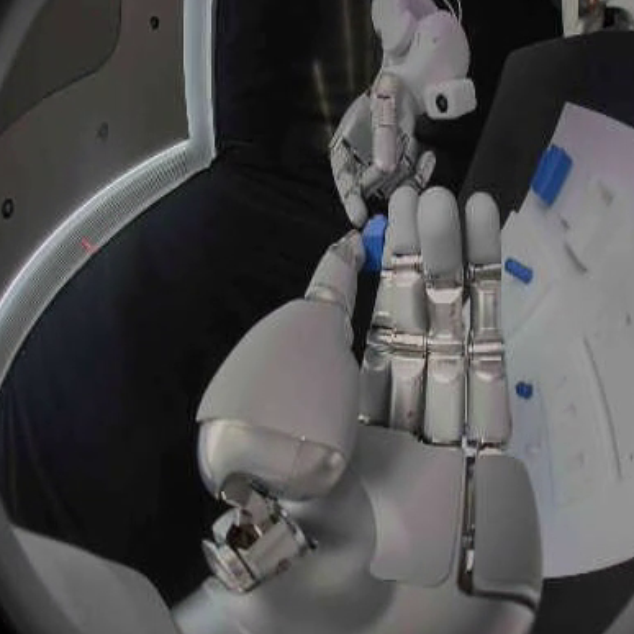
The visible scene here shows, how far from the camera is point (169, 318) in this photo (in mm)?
869

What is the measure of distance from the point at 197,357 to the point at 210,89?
5.592 feet

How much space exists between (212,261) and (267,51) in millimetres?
1113

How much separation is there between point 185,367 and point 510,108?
46.14 inches

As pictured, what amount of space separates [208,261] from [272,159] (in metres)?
0.88

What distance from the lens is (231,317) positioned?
908 millimetres

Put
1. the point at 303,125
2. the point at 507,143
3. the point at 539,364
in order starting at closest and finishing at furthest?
the point at 539,364
the point at 507,143
the point at 303,125

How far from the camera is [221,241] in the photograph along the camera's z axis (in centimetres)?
116.1

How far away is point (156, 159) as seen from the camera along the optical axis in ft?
4.11

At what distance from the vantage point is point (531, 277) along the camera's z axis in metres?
0.19

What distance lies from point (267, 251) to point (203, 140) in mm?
1239

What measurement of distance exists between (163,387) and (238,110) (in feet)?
5.26

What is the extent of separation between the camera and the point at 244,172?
165.9 cm

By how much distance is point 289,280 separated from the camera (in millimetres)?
1046

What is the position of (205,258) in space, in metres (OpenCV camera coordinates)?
(-0.592, -0.238, 1.085)

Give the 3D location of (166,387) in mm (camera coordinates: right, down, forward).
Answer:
(-556, 213, 712)

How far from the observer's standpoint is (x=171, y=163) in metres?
1.38

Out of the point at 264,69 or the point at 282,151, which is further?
the point at 282,151

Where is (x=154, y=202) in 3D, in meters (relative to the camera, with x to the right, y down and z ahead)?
(-1.257, -0.658, 1.368)

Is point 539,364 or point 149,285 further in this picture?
point 149,285

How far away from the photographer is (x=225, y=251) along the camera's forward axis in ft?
3.68

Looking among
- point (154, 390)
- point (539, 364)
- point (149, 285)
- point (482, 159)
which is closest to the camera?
point (539, 364)

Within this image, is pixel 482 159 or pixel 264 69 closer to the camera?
pixel 482 159
